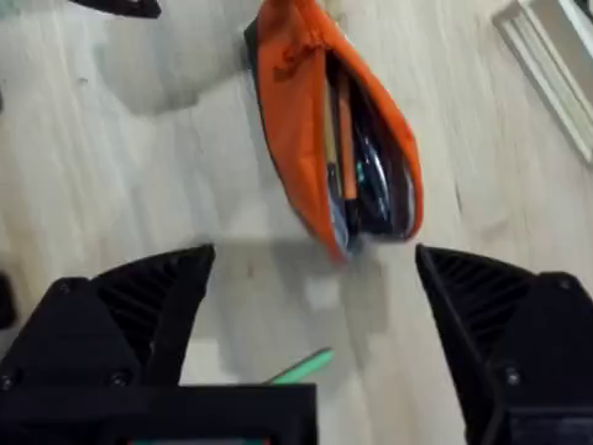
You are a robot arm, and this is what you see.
(1) what's the real distance the spot at pixel 74,415 to the spot at pixel 16,284
Solution: 13.7 inches.
(2) Estimate the camera's range to the spot at pixel 16,284.
Solution: 15.4 inches.
(3) i need the depth for the spot at pixel 297,32
Solution: 13.0 inches.
(4) Please report the distance between the lens and the spot at pixel 381,110.
Solution: 12.9 inches.
(5) Is it the spot at pixel 415,42 or the spot at pixel 399,226 that's closer to the camera?
Solution: The spot at pixel 399,226.
(6) Of the spot at pixel 74,415 and the spot at pixel 250,312, which is a longer way from the camera?
Solution: The spot at pixel 250,312.
